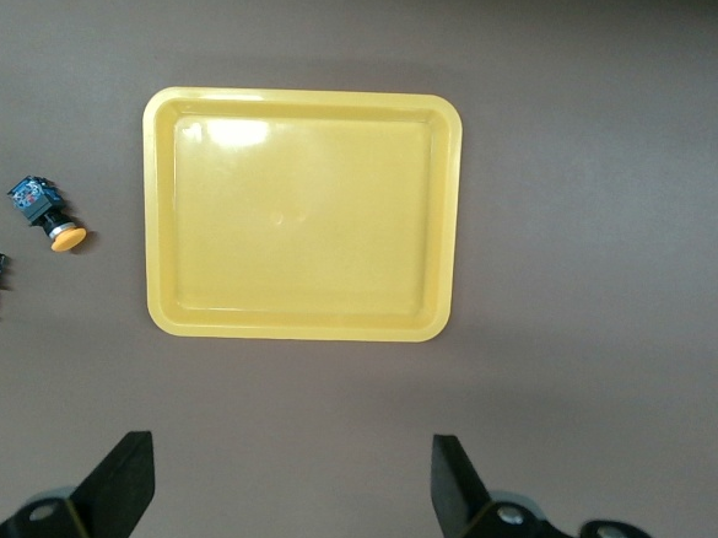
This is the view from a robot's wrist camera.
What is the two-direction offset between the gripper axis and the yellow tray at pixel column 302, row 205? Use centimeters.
Left 1.5 cm, then up 9.0 cm.
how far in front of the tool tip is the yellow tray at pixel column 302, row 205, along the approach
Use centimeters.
38.3 cm.
